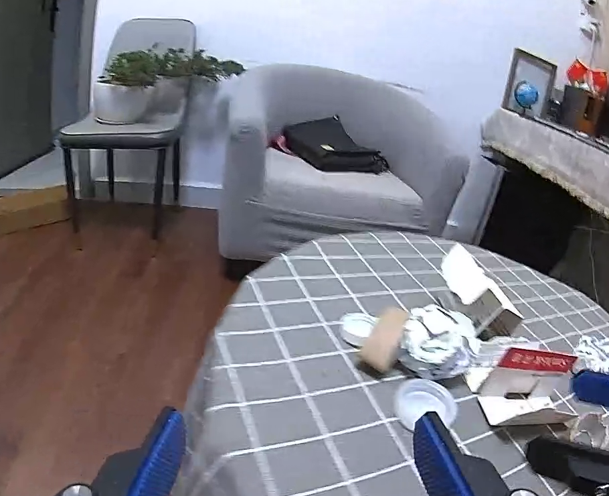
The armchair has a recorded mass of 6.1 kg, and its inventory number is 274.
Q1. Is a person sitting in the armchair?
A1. No, nobody is seated there.

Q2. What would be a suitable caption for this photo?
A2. Cluttered checked table in a living room

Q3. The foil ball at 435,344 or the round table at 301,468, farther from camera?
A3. foil ball

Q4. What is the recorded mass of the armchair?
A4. 6.1 kg

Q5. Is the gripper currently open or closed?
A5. The gripper is open.

